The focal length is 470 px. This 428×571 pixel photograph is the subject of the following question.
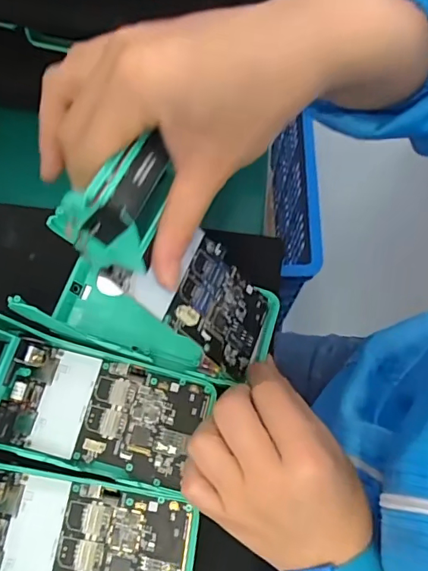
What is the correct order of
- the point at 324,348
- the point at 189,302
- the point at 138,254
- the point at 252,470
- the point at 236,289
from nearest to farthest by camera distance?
the point at 138,254 → the point at 252,470 → the point at 189,302 → the point at 236,289 → the point at 324,348

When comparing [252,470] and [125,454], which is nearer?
[252,470]

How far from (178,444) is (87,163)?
0.617ft

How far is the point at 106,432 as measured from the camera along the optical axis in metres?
0.308

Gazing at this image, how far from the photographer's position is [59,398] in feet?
1.040

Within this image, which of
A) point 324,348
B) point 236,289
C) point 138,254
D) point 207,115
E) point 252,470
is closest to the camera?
point 207,115

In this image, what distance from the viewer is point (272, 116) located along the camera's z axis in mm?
212

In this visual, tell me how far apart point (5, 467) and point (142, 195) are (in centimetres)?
19.2

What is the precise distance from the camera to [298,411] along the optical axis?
26.4 centimetres

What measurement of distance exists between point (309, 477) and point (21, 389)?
0.182 metres

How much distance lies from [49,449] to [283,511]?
0.152 m

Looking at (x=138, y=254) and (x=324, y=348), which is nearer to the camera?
(x=138, y=254)

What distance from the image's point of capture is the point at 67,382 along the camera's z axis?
322 mm

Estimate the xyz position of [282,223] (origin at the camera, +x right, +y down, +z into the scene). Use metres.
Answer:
(0.146, -0.135, 1.040)

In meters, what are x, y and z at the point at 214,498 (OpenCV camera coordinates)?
(0.000, 0.115, 0.259)

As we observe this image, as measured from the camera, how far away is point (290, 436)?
25.5 centimetres

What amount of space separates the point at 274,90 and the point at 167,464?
0.746 feet

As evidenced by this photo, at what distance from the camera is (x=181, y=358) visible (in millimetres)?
328

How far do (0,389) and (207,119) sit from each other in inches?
8.04

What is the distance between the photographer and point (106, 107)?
19.8 centimetres

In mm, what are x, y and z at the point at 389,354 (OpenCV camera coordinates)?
(148, 59, 415)

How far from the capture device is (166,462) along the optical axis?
11.92 inches

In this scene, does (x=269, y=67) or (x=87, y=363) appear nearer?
(x=269, y=67)
